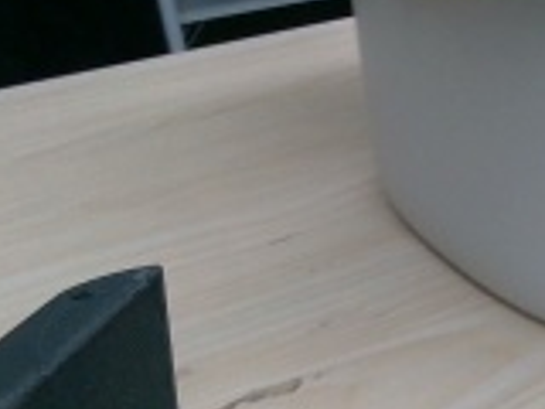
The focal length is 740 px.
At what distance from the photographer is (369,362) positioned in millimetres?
242

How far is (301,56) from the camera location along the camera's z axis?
0.502 meters

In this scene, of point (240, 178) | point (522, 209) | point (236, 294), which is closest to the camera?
point (522, 209)

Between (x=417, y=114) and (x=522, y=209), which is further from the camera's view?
(x=417, y=114)

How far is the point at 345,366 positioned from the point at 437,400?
0.114 feet

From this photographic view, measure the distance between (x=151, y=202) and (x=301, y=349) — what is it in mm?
132

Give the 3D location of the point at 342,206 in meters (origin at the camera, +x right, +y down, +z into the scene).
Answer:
(0.032, 0.001, 0.329)

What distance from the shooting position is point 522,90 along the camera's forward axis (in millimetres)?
202

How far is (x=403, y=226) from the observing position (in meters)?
0.306

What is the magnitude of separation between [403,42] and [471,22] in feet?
0.125

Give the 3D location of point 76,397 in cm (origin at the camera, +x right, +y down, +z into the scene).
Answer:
(-1.9, 1.9, 7.8)

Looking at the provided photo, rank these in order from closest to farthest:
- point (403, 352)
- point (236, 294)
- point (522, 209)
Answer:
point (522, 209), point (403, 352), point (236, 294)

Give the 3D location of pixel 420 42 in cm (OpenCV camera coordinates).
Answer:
(4.7, -5.2, 23.5)

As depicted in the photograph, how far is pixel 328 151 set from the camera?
37.6cm

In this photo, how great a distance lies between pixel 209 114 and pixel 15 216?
12.2 centimetres

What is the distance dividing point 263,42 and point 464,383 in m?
0.355

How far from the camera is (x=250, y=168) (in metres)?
0.373

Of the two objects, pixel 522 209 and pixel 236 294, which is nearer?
pixel 522 209

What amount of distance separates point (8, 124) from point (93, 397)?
40.5 centimetres

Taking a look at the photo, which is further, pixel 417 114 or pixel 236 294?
pixel 236 294

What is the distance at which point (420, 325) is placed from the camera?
0.829ft

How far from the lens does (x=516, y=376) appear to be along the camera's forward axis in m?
0.224

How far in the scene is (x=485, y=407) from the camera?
0.216 m
